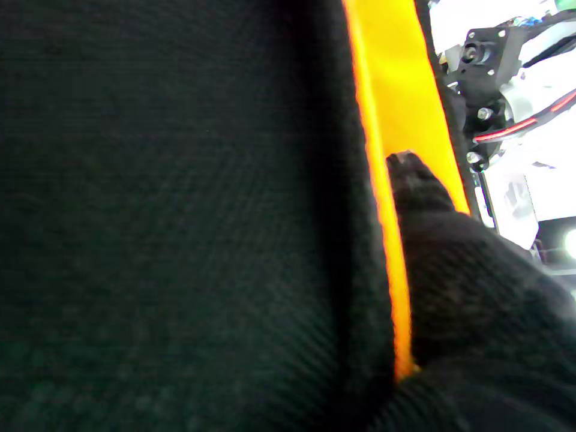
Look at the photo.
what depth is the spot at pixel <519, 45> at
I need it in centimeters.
Looks like 27.4 cm.
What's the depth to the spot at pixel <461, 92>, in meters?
I'd say 0.296 m.
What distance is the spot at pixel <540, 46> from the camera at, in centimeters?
Roughly 74.4 cm.
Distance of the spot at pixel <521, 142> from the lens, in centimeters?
The depth is 28.8 cm.
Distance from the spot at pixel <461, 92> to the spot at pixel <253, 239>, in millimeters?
About 286 mm apart.
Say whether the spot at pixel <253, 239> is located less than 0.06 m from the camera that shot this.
No
